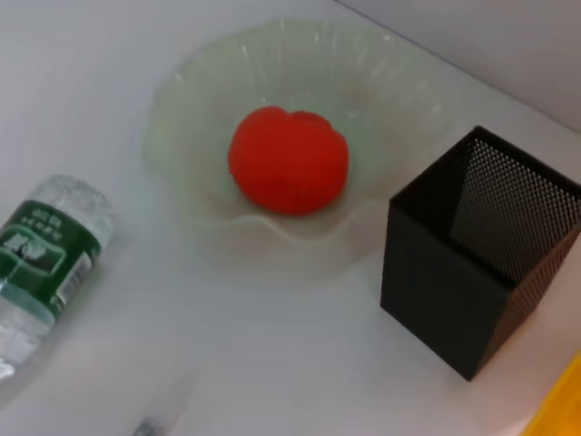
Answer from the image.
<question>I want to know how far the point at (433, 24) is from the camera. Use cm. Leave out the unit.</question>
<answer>47.3</answer>
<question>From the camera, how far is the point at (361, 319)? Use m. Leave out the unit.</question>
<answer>0.355</answer>
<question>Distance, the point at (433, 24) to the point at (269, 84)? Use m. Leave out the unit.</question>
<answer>0.150</answer>
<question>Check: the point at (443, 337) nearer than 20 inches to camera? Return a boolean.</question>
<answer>True</answer>
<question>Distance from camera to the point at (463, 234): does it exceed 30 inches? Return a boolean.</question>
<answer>False</answer>
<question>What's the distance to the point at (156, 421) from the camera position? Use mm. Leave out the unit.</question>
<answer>325</answer>
